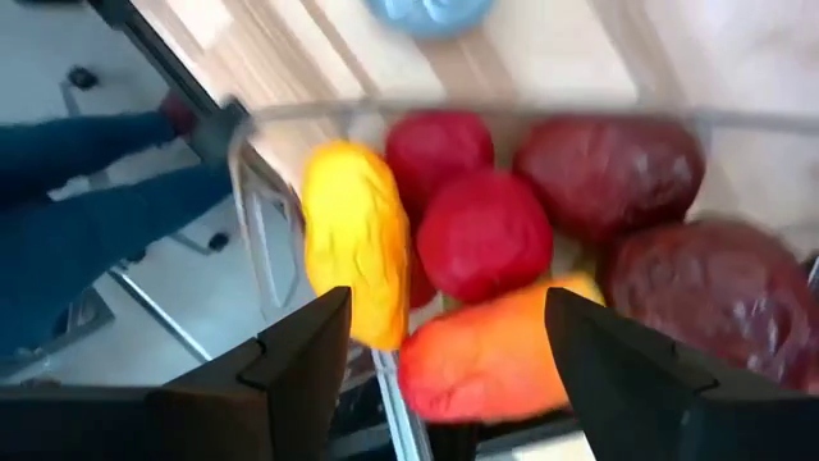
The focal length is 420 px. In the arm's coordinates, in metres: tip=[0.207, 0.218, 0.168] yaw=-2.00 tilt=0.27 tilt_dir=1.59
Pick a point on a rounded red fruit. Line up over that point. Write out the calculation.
Rounded red fruit: pixel (484, 236)
Spot straight below the gripper: (485, 173)
Offset right in the image ≈ 0.003 m
Offset up in the image ≈ -0.021 m
Image right, in the arm's axes = (cos(yaw), sin(yaw)) = (cos(-2.00), sin(-2.00)) = (-0.416, -0.909)
Image up, in the arm's axes = (-sin(yaw), cos(yaw)) = (0.909, -0.416)
Move = offset right × image right + offset up × image up = 0.003 × (-0.416, -0.909) + (-0.021) × (0.909, -0.416) = (-0.020, 0.006) m
Target = tip + move = (0.207, 0.218) + (-0.020, 0.006) = (0.187, 0.224) m
Length of the move = √((-0.020)² + 0.006²) = 0.021 m
Lined up before moving (within 0.02 m)? 0.021 ≥ 0.02, so no
